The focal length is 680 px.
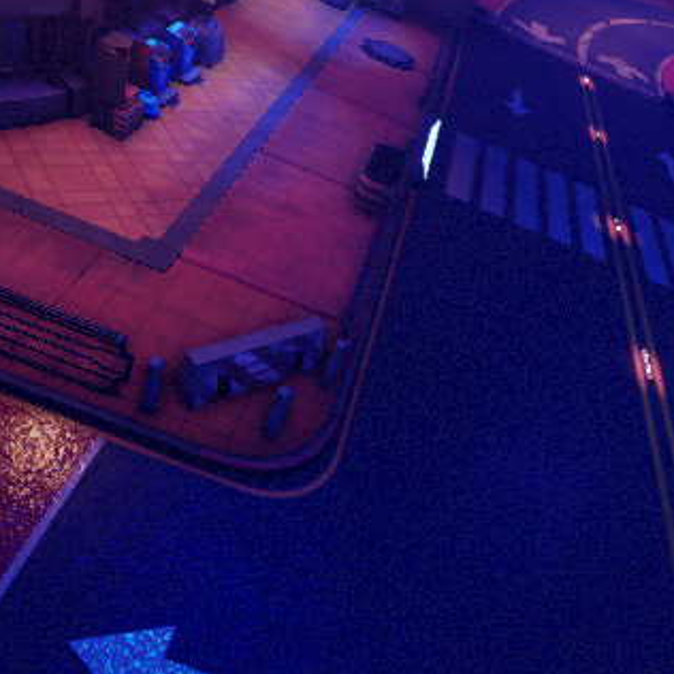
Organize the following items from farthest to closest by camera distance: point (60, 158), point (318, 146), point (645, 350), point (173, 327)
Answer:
point (318, 146)
point (645, 350)
point (60, 158)
point (173, 327)

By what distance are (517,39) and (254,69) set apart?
18074 millimetres

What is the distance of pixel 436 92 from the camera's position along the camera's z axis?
77.2 ft

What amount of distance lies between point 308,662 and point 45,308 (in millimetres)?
5765

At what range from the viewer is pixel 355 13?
2680 centimetres

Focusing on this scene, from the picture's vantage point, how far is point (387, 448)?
11.5 m

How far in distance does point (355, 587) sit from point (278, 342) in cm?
385

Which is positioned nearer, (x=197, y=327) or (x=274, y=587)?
(x=274, y=587)

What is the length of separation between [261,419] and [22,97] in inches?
339

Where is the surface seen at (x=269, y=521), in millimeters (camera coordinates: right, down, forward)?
(-932, 2613, 9862)

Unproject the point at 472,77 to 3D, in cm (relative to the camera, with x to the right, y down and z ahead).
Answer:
(541, -1030, 2653)

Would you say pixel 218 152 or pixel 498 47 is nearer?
pixel 218 152

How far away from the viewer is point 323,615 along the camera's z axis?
9116mm

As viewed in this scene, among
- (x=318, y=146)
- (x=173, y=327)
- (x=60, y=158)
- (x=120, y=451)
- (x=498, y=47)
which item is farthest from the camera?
(x=498, y=47)

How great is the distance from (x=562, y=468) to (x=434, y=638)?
4527 millimetres

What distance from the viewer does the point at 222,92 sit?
1837cm

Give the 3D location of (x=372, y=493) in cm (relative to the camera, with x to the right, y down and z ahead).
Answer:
(58, 244, 1075)

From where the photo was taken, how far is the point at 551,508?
11.7 metres

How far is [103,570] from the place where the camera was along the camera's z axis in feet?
28.5

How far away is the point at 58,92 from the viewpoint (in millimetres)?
14561

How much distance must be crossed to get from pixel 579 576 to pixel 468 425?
3.12 m

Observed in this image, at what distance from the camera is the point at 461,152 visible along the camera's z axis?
21.1 meters

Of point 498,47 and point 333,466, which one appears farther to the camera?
point 498,47
